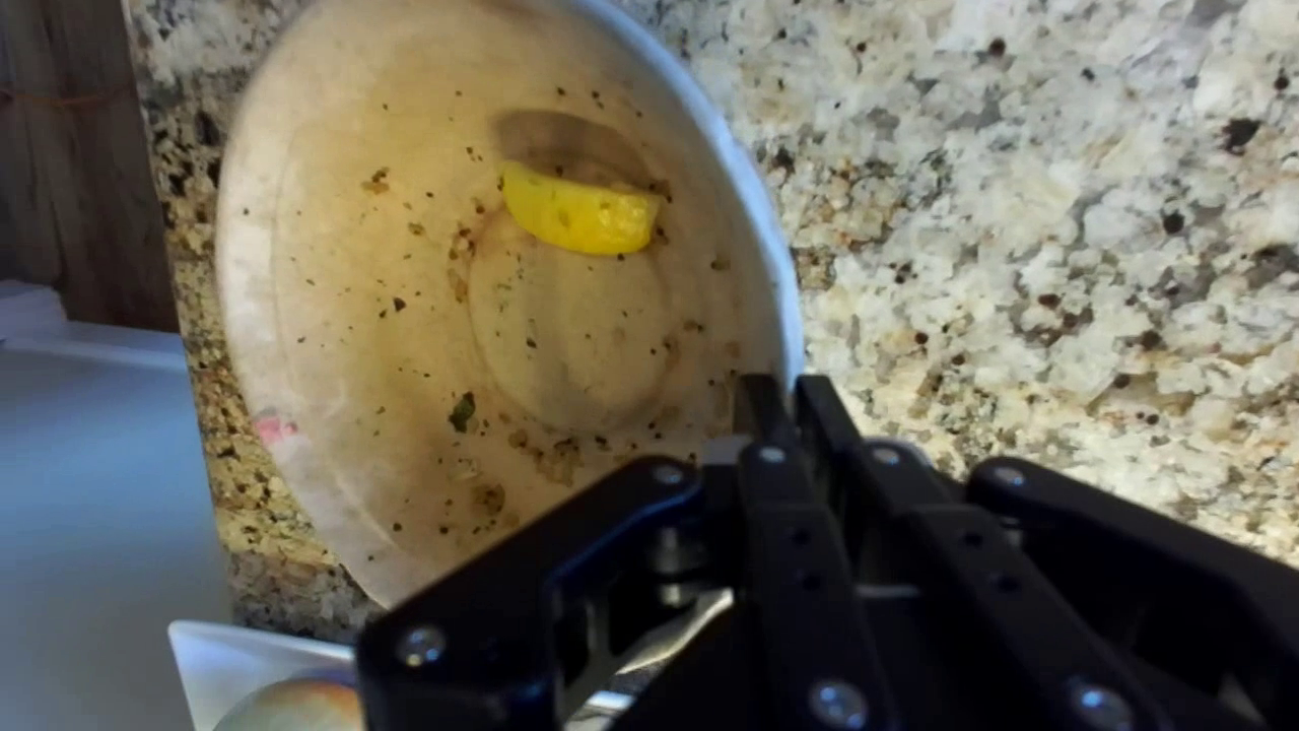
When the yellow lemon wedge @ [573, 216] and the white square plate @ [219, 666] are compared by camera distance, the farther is the white square plate.
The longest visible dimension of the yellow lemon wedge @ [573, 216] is 2 inches.
